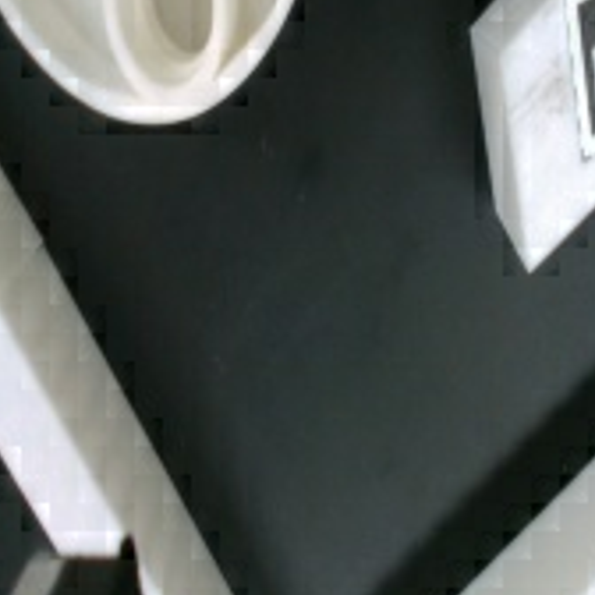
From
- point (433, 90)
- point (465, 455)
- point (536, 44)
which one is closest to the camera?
point (536, 44)

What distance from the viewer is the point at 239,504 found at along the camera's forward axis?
21.2 cm

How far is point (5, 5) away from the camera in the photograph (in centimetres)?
15.0

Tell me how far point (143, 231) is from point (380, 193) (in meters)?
0.080

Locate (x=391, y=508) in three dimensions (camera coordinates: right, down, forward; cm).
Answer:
(3.5, 4.4, 20.7)

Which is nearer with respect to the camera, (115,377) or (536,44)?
(536,44)

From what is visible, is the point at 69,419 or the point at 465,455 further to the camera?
the point at 465,455

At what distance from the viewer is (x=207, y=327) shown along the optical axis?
0.650 feet

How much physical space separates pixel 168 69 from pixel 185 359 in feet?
0.205

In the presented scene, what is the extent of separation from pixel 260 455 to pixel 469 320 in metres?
0.080

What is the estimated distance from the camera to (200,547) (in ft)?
0.697

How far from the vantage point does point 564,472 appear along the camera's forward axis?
0.199 meters

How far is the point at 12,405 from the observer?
6.85 inches

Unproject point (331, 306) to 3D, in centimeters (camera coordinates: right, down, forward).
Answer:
(1.2, 0.2, 19.3)

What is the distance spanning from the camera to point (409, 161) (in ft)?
0.594

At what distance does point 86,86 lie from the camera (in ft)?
0.507

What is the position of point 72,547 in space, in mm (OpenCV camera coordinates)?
(-71, 44, 183)

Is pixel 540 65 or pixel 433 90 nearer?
pixel 540 65

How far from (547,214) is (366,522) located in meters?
0.097

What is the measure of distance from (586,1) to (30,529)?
0.212 meters

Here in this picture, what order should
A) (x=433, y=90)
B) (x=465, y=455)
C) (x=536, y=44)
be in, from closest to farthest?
(x=536, y=44)
(x=433, y=90)
(x=465, y=455)

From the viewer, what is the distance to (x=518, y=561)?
7.85 inches

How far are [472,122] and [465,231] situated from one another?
0.021 metres
